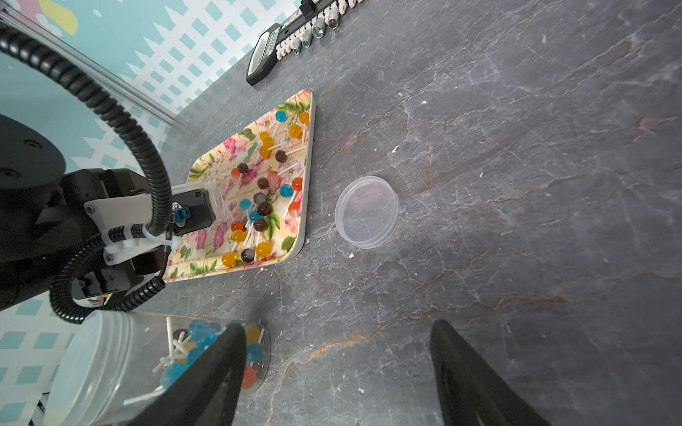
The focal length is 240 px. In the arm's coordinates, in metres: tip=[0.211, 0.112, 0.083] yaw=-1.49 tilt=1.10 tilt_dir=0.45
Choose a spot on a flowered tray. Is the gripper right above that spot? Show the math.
Flowered tray: at (195, 261)
Spot straight below the gripper: (406, 346)
Gap right in the picture ~ -0.289 m
Gap up in the picture ~ 0.098 m
Picture right, in the arm's axes = (cos(yaw), sin(yaw)) = (cos(-1.49), sin(-1.49)) = (0.081, -0.997)
Picture up, in the arm's axes = (-sin(yaw), cos(yaw)) = (0.997, 0.081)
Move = gap right * picture right + gap up * picture up = -0.289 * (0.081, -0.997) + 0.098 * (0.997, 0.081) = (0.074, 0.296) m
Target = tip + move = (0.211, 0.112) + (0.074, 0.296) = (0.285, 0.408) m
Distance to move = sqrt(0.074**2 + 0.296**2) = 0.305 m
Lined up (within 0.02 m)? 0.305 >= 0.02, so no
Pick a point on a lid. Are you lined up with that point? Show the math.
Lid: at (368, 205)
Spot straight below the gripper: (406, 346)
Gap right in the picture ~ -0.017 m
Gap up in the picture ~ 0.097 m
Picture right, in the arm's axes = (cos(yaw), sin(yaw)) = (cos(-1.49), sin(-1.49)) = (0.081, -0.997)
Picture up, in the arm's axes = (-sin(yaw), cos(yaw)) = (0.997, 0.081)
Move = gap right * picture right + gap up * picture up = -0.017 * (0.081, -0.997) + 0.097 * (0.997, 0.081) = (0.095, 0.025) m
Target = tip + move = (0.211, 0.112) + (0.095, 0.025) = (0.306, 0.137) m
Distance to move = sqrt(0.095**2 + 0.025**2) = 0.098 m
Lined up (within 0.02 m)? 0.098 >= 0.02, so no
